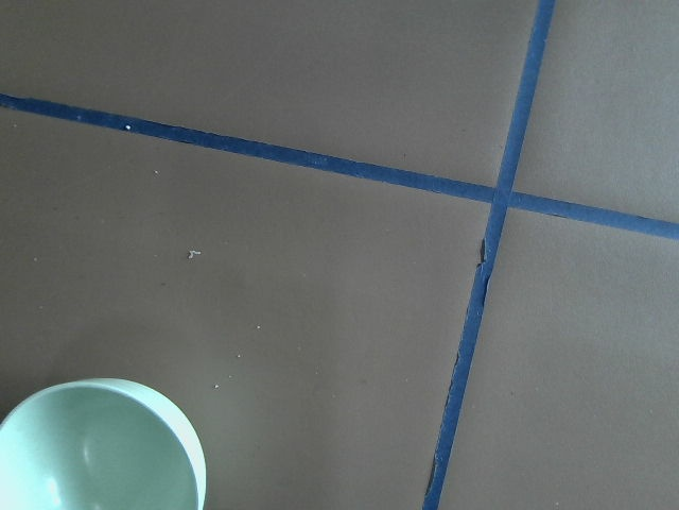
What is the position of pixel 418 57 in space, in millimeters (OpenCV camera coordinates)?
(50, -125, 314)

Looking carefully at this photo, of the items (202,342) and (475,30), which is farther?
(202,342)

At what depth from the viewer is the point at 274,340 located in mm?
334

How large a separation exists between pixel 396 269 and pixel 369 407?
9.6 centimetres

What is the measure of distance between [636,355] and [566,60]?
19.4cm

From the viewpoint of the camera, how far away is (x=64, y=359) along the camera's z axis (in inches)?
13.67

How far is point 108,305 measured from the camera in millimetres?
342

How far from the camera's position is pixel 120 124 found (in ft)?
1.086

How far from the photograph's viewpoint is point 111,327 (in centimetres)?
34.3

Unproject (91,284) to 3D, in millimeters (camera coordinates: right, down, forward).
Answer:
(-173, 21, 341)

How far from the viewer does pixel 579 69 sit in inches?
12.10

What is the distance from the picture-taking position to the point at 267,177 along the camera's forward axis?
0.327 metres

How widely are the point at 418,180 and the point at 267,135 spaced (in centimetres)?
10.3

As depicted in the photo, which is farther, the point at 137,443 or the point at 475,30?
the point at 137,443

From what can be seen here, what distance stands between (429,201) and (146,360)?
8.77 inches

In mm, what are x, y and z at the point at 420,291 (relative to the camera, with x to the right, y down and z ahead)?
(53, 25, 325)

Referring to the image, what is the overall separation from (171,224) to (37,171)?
101 mm

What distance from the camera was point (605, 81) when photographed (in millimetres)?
307

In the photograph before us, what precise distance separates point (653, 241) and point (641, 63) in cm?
11.2

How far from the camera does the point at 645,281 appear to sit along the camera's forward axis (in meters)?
0.314
